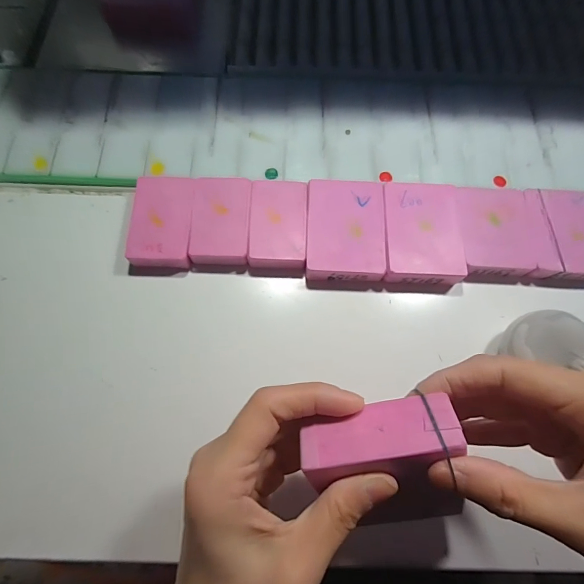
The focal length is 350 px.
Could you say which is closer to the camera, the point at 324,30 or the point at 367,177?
the point at 367,177

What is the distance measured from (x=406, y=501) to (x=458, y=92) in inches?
13.47

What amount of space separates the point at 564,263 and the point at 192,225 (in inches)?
11.03

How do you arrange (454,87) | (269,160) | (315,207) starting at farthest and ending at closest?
(454,87) > (269,160) > (315,207)

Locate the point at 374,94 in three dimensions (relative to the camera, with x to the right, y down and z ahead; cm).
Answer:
(7.5, -18.0, 32.3)

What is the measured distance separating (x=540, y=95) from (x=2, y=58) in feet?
1.645

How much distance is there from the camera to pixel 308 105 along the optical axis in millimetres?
316

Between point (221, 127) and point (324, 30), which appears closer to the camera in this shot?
point (221, 127)

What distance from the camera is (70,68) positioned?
328mm

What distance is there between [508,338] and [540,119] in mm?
220

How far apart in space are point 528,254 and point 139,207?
295mm

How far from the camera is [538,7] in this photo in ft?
1.238

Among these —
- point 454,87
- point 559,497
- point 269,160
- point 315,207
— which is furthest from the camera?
point 454,87

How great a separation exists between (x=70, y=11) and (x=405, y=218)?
384 mm

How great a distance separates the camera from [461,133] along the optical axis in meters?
0.311

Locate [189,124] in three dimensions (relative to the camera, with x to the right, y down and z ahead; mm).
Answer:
(-89, -145, 305)

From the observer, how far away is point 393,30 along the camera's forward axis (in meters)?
0.364

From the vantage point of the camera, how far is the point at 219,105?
1.027 ft

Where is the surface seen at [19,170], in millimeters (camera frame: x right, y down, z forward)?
(-223, -100, 290)

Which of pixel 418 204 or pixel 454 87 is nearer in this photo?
pixel 418 204

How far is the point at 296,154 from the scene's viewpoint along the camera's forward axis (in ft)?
0.985

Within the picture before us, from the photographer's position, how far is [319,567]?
133mm

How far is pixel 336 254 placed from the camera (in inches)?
10.23
